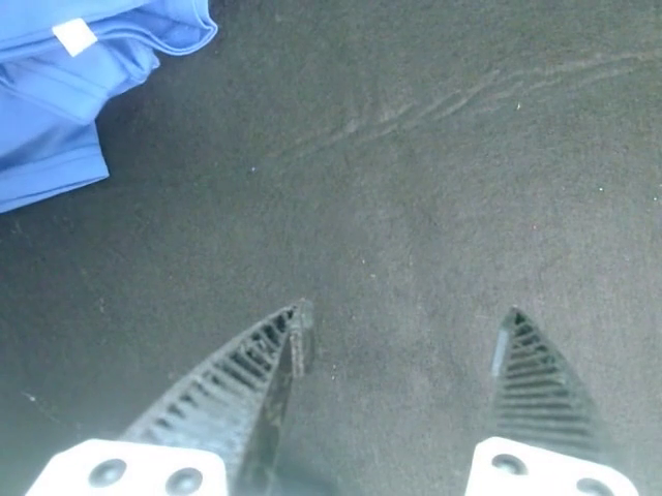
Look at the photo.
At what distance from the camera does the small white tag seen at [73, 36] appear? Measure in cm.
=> 20.8 centimetres
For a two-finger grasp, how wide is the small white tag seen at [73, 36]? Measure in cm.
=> 1.4 centimetres
